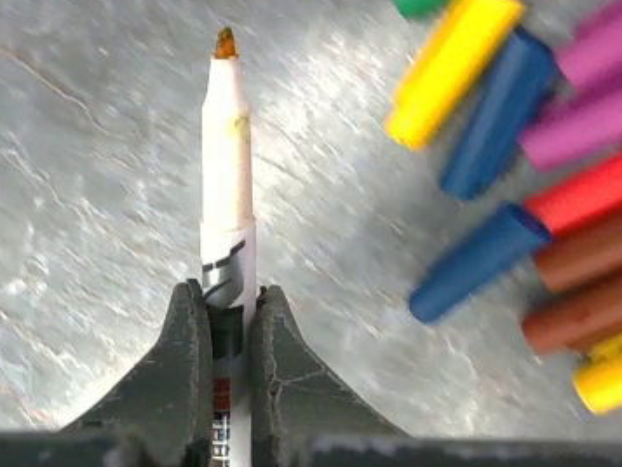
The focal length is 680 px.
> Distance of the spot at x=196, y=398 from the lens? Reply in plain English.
Close to 8.5 centimeters.
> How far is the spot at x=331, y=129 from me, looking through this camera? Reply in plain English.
Depth: 18.8 centimeters.
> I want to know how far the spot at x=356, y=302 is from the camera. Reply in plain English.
I'd estimate 19.7 centimeters.
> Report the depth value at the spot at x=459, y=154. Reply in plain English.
Estimated at 16.9 centimeters.
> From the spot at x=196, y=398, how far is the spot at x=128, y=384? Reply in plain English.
They're about 1.1 centimeters apart.
